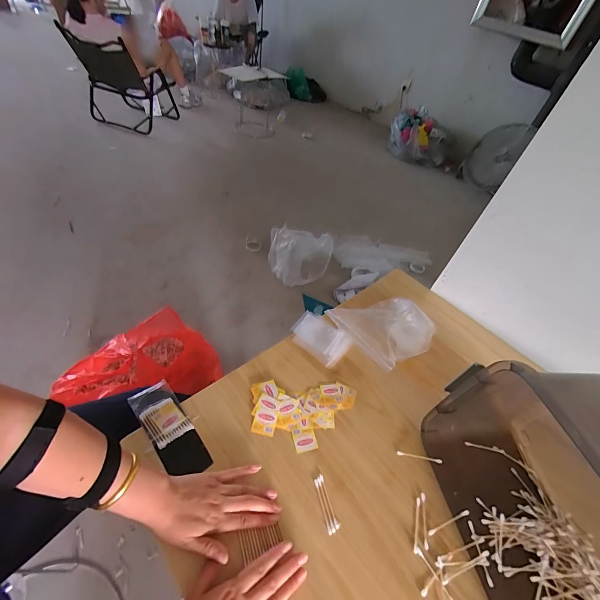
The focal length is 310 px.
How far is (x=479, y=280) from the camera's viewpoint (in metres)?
0.75

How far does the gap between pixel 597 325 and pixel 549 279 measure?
0.13 meters

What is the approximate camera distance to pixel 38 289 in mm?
1362

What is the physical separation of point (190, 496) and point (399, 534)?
0.31m

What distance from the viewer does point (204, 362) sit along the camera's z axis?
1.06 metres

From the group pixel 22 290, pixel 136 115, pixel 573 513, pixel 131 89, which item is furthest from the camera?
pixel 136 115

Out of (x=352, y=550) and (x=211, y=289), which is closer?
(x=352, y=550)

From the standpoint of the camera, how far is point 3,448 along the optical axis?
0.923 ft

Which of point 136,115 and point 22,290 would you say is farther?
point 136,115

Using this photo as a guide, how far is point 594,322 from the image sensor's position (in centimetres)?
64.1

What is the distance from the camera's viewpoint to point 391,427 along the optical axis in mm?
572

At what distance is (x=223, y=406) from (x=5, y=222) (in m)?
1.86

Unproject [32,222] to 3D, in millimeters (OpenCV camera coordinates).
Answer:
(-1425, -412, 1632)

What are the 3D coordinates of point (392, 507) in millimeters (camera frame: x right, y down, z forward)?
(143, 324, 485)

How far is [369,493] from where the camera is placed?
0.49 meters

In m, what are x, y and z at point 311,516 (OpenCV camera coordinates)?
(0.017, 0.321, 0.458)

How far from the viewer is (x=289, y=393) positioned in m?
0.58

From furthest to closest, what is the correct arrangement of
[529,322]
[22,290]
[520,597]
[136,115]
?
[136,115] > [22,290] > [529,322] > [520,597]

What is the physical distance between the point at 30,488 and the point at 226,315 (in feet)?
3.31

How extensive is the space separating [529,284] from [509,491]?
42.2cm

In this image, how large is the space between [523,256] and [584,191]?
151 millimetres

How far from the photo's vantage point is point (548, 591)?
428 millimetres
